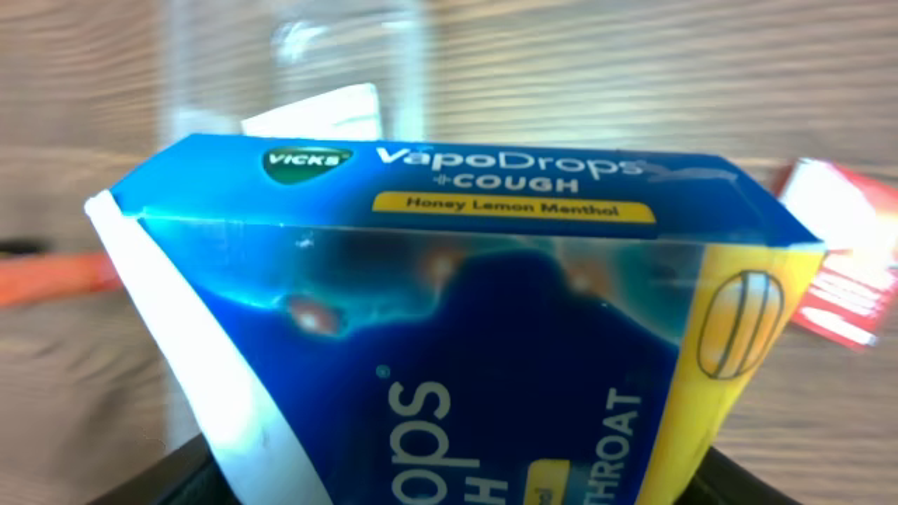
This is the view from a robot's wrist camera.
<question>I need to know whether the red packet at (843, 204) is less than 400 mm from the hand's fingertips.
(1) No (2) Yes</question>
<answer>(2) Yes</answer>
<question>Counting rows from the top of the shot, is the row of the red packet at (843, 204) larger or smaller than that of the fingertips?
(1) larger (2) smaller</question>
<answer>(2) smaller</answer>
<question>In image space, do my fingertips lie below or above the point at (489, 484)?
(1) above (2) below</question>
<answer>(1) above</answer>
